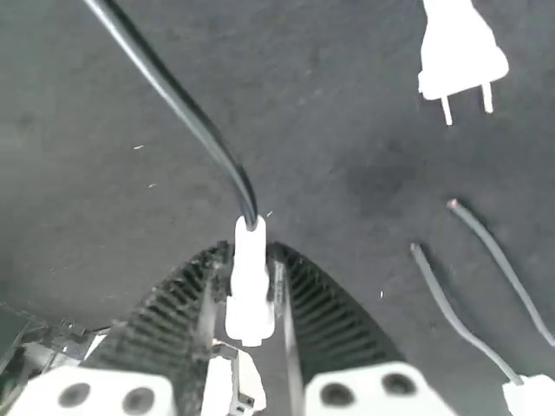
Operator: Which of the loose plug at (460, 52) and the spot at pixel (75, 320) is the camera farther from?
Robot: The spot at pixel (75, 320) is farther.
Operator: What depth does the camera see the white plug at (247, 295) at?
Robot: Estimated at 122mm.
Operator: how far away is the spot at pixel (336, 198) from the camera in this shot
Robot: Close to 171mm.
